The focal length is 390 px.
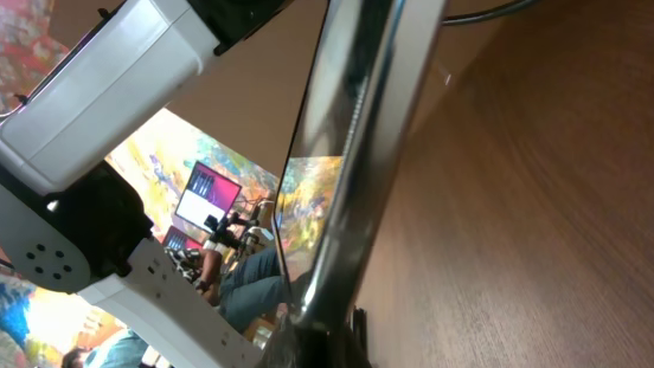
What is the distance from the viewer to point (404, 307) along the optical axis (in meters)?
0.510

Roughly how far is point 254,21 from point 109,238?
21.2 centimetres

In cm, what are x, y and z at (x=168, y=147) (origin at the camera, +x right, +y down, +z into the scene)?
(-95.1, -22.0, 229.9)

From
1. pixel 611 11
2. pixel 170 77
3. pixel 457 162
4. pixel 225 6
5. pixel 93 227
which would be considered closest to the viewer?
pixel 225 6

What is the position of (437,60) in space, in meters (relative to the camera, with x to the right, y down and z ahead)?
(0.206, -0.229, 0.722)

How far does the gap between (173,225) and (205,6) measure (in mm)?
2285

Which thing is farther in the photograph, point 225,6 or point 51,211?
point 51,211

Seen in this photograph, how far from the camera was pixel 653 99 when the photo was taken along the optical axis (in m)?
0.340

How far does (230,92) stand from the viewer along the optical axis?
76.4cm

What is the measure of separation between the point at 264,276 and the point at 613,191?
164.3cm

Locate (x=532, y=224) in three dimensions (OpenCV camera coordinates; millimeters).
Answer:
(206, 41, 387)

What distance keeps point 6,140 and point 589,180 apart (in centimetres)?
46.9

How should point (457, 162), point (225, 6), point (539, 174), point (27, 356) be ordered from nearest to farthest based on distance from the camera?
point (225, 6)
point (539, 174)
point (457, 162)
point (27, 356)

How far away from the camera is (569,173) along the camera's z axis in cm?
38.0

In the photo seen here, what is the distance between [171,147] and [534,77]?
2.156 m

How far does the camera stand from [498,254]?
406 mm

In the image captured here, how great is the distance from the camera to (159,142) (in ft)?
7.522

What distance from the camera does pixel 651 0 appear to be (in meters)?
0.405

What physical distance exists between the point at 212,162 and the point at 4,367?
2273 millimetres

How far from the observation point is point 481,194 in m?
0.489

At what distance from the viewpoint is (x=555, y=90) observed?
467mm

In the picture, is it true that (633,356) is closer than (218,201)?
Yes

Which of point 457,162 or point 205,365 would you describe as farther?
point 457,162
